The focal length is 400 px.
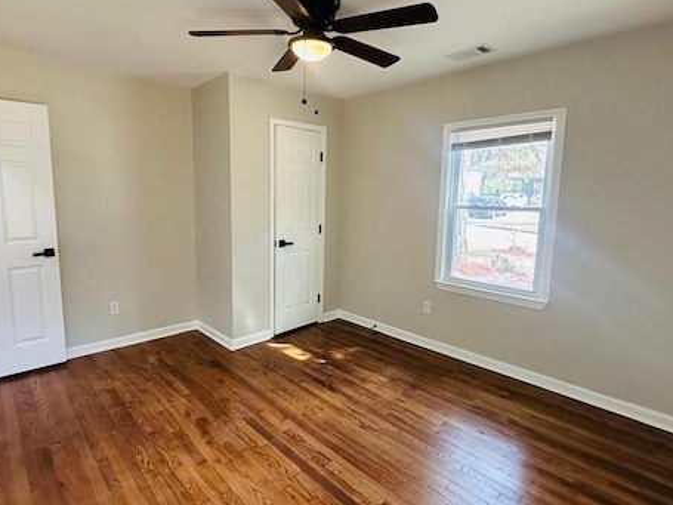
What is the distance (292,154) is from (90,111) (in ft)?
5.92

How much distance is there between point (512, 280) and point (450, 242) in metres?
0.60

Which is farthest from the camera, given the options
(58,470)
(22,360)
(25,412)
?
(22,360)

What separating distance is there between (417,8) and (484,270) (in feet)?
7.71

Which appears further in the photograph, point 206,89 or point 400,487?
point 206,89

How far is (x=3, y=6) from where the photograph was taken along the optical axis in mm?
2022

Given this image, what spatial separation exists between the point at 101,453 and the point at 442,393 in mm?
2282

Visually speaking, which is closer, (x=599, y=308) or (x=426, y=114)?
(x=599, y=308)

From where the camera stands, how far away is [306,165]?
159 inches

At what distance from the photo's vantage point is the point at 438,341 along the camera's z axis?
3.79m

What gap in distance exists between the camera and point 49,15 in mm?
2138

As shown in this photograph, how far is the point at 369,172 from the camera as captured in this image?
165 inches

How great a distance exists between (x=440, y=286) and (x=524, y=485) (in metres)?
1.81

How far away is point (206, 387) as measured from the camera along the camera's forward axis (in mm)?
2900

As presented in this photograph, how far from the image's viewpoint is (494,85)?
324 centimetres

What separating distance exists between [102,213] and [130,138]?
72 centimetres

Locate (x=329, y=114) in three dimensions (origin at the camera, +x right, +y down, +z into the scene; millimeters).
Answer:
(-100, -1475, 4209)

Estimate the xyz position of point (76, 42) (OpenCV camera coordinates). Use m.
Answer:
(-1.80, -1.45, 2.52)

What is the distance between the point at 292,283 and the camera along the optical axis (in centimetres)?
409

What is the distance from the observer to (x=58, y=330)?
3061mm

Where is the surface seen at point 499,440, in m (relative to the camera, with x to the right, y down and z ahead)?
(0.96, 1.12, 2.51)

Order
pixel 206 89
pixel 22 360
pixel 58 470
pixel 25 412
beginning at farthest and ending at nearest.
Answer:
pixel 206 89
pixel 22 360
pixel 25 412
pixel 58 470

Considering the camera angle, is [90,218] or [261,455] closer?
[261,455]
